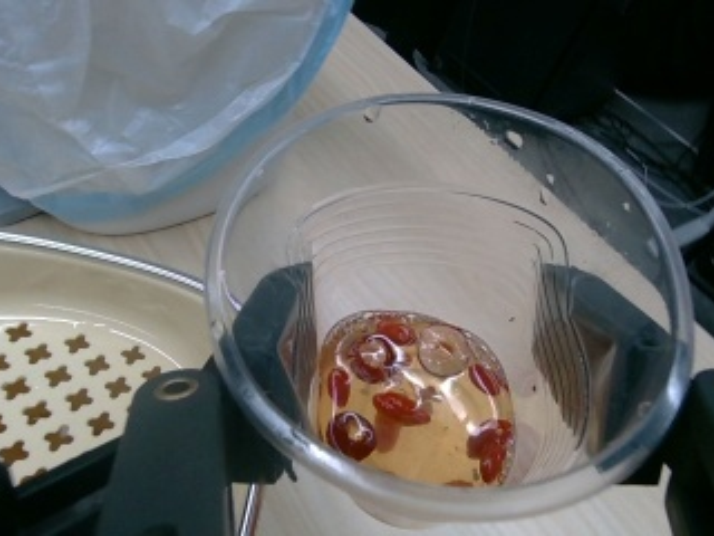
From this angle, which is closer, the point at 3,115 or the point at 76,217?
the point at 3,115

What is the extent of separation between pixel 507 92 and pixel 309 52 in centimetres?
159.1

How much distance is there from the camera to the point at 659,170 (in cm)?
187.6

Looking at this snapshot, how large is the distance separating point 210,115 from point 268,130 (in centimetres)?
6.5

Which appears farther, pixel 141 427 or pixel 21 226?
pixel 21 226

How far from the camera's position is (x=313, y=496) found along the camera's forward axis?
25.4 cm

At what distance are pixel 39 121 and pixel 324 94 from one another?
30.9 centimetres

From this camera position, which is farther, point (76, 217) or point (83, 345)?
point (76, 217)

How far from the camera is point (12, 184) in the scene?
270 mm

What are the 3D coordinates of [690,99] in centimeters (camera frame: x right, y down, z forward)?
(133.4, -67.5, 185.5)

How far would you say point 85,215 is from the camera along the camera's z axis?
298 mm

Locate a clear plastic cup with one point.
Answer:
(436, 235)

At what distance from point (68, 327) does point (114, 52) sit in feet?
0.41

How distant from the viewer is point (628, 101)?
2.01 meters

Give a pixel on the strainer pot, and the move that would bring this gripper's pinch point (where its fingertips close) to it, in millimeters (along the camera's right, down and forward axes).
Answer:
(12, 333), offset (-130, 16, 55)

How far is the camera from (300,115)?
0.46 metres

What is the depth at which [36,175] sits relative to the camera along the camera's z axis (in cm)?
26.2

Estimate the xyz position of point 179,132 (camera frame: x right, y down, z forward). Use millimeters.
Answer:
(-95, -73, 267)

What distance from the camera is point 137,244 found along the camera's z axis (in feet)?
1.07
